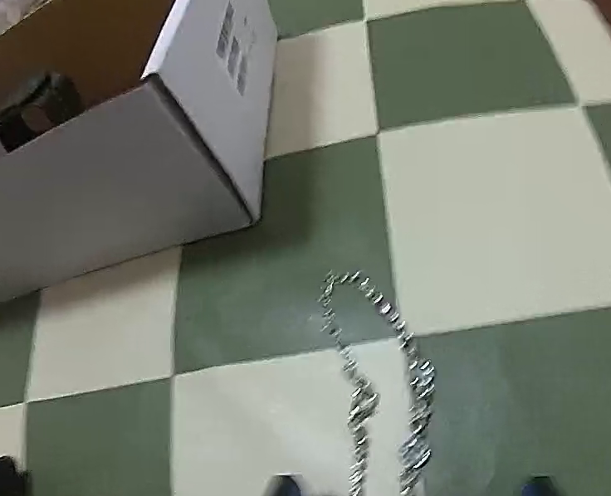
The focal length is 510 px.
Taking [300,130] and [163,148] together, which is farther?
[300,130]

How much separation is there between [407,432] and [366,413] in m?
0.013

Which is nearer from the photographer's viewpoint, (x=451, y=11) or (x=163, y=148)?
(x=163, y=148)

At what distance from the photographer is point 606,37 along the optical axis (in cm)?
18.2

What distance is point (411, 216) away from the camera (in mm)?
162

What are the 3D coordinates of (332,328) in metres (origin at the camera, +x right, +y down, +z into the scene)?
(0.008, 0.024, 0.151)

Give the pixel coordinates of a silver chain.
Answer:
(381, 408)

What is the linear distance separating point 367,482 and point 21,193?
143 mm

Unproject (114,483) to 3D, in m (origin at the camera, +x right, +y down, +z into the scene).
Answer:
(-0.067, 0.073, 0.150)

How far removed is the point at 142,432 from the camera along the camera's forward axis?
0.155 meters

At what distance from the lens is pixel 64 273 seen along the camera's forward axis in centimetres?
19.9

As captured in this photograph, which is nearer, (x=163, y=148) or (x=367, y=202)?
(x=163, y=148)

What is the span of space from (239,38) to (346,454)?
5.91 inches

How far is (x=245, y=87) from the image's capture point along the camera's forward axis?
0.600 ft

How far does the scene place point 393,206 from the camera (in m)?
0.166

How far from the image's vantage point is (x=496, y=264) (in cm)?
14.4

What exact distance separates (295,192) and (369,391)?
7.8 cm

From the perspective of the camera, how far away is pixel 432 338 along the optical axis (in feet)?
0.455
